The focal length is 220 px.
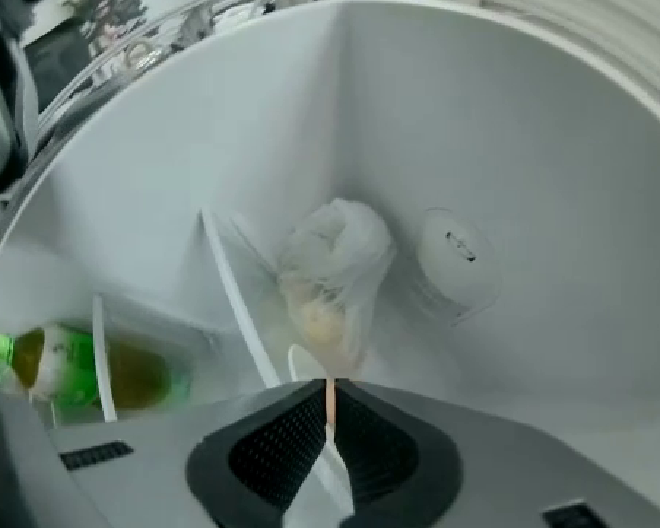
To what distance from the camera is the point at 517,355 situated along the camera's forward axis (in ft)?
0.606

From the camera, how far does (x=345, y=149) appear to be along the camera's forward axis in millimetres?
293

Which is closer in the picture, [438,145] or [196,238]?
[438,145]

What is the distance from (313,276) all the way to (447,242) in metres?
0.200

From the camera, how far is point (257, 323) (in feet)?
1.501

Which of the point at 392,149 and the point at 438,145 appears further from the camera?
the point at 392,149

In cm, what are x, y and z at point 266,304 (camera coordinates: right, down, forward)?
(-14.0, 8.8, 47.1)

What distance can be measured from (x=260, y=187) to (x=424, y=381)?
0.409 m

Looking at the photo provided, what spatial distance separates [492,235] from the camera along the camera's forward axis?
0.526 ft

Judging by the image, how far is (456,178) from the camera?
16.9 cm

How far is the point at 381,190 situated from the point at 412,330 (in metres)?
0.260

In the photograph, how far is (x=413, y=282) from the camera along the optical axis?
0.327 m

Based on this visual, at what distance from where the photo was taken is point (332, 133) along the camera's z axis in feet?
0.875

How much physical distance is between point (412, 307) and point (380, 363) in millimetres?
122

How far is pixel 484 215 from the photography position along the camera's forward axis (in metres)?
0.160

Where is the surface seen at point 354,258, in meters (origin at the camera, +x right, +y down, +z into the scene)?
(0.030, -0.007, 0.277)

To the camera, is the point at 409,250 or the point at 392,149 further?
the point at 409,250

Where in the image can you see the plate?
(302, 355)
